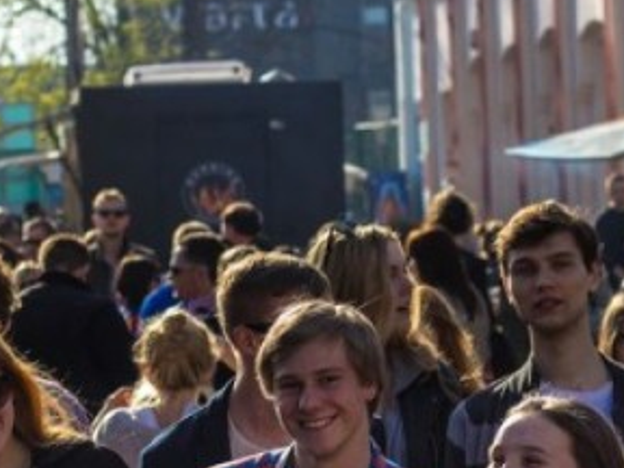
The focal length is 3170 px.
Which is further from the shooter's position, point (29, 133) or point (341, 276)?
point (29, 133)

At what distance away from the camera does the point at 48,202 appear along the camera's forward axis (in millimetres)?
58145

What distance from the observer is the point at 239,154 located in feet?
89.7

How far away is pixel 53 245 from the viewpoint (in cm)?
1348

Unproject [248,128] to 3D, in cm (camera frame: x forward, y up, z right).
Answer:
(2746, 91, -55)

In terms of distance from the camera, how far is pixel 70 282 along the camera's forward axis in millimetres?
13019

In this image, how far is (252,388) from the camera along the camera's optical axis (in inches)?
288

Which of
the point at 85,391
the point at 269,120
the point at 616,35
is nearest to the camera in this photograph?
the point at 85,391

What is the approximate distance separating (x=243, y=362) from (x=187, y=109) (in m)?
20.4

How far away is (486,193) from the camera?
149 feet

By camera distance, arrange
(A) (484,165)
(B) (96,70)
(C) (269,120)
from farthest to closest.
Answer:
(B) (96,70)
(A) (484,165)
(C) (269,120)

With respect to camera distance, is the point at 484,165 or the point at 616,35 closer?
the point at 616,35

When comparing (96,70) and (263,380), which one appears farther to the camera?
(96,70)

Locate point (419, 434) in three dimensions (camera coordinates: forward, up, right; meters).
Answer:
(8.10, -0.51, 0.27)

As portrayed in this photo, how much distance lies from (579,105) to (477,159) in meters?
8.97

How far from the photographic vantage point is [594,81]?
1465 inches

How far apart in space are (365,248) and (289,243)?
18.6 meters

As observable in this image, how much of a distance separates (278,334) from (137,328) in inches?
374

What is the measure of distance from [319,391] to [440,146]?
44967mm

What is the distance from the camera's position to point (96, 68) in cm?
5765

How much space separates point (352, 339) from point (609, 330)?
4618 millimetres

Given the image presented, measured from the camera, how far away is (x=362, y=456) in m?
6.17

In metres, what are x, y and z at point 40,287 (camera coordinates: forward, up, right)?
(12.91, -0.22, -1.11)
